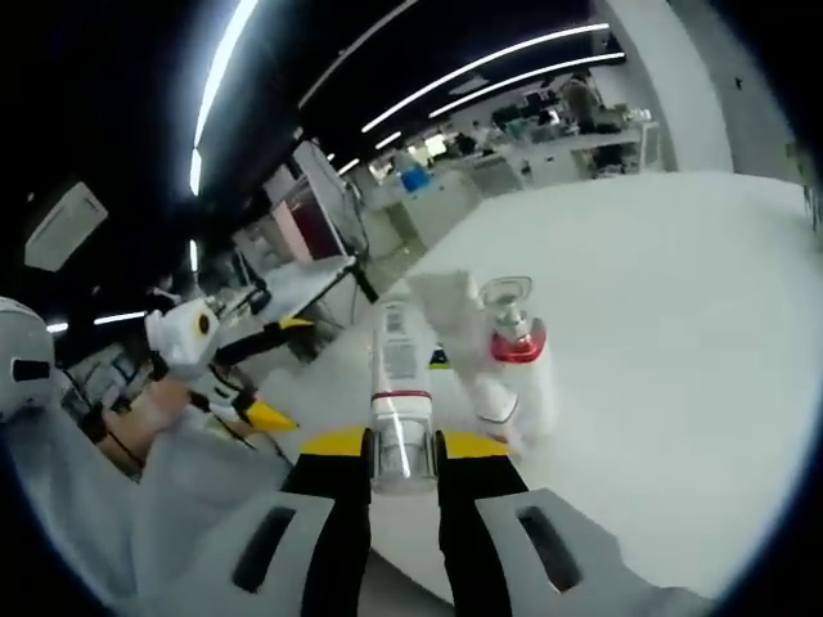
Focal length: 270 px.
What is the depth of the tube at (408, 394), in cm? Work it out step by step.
Real span ≈ 2.8 cm
Opposite edges: (371, 396), (430, 394)
Apparent span = √((430 - 371)² + (396 - 394)²) = 59 px
Depth = focal length · real span / apparent span = 270 · 2.8 / 59 = 12.8 cm
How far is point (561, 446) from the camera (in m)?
0.21
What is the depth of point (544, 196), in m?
0.84
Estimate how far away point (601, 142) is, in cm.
149.9
